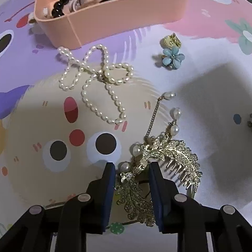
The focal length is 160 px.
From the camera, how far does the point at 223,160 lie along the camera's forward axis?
12.6cm

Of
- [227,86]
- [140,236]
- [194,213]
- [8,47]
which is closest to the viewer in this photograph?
[194,213]

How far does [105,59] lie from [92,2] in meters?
0.11

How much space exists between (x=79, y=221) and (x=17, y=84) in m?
0.17

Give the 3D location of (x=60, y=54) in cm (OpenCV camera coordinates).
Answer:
(-7.4, -7.9, 15.7)

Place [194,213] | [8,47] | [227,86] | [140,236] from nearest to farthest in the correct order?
1. [194,213]
2. [140,236]
3. [227,86]
4. [8,47]

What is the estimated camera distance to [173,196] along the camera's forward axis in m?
0.08

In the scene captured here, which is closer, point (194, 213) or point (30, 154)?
point (194, 213)

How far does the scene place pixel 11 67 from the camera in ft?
0.53

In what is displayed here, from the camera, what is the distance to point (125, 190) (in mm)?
124

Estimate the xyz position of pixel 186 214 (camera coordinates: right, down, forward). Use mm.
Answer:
(28, 41, 63)

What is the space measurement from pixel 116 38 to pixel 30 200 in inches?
7.52

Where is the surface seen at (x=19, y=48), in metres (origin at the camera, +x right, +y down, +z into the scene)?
(-0.145, -0.105, 0.166)

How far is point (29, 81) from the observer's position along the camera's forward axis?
6.04 inches

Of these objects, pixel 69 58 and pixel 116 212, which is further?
pixel 69 58

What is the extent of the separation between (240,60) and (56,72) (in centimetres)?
20.9

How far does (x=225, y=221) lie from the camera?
55 mm

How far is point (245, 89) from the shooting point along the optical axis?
0.449ft

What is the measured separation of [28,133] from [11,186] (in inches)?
2.44

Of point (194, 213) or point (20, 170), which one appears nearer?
point (194, 213)

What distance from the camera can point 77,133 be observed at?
13.9cm

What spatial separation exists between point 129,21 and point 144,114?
99 mm

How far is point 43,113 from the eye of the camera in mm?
145
